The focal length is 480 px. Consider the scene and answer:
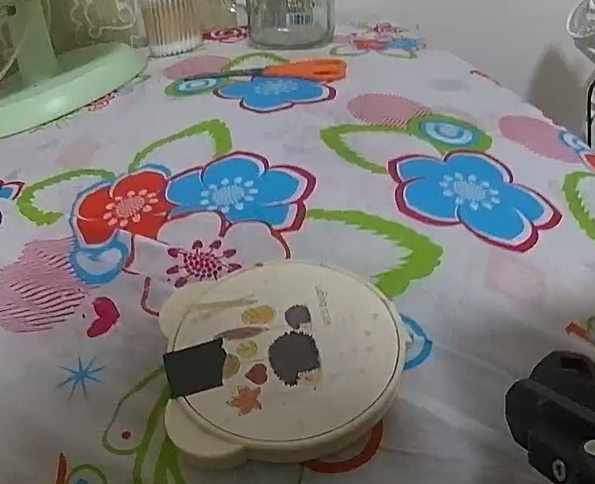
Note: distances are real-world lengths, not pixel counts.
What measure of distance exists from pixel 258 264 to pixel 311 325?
0.035 metres

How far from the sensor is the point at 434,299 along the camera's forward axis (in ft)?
0.533

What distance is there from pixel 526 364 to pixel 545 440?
5.7 cm

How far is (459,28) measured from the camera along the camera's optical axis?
1.915ft

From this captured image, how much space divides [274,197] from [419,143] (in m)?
0.092

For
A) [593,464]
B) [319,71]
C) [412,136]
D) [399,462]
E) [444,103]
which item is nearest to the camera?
[593,464]

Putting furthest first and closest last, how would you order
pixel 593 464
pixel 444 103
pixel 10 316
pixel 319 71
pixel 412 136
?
pixel 319 71 > pixel 444 103 > pixel 412 136 > pixel 10 316 > pixel 593 464

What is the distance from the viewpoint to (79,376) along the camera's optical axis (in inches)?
5.71

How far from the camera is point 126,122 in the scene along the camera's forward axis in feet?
1.009

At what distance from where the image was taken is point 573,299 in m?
0.162

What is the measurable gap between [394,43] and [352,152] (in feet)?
0.775

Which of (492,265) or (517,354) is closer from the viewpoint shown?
(517,354)

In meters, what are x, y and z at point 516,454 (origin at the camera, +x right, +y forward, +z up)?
(0.063, 0.115, -0.057)

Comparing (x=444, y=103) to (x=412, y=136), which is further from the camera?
(x=444, y=103)

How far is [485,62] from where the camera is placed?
628mm

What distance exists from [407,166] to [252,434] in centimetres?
16.2

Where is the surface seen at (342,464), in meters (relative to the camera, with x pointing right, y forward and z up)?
(0.012, 0.117, -0.059)

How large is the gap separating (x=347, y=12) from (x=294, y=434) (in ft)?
1.770

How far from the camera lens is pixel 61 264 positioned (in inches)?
7.59

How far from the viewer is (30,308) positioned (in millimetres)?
174

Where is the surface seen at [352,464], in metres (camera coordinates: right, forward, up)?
(0.015, 0.117, -0.059)

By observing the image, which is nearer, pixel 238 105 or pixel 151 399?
pixel 151 399

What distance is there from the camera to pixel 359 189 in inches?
8.60
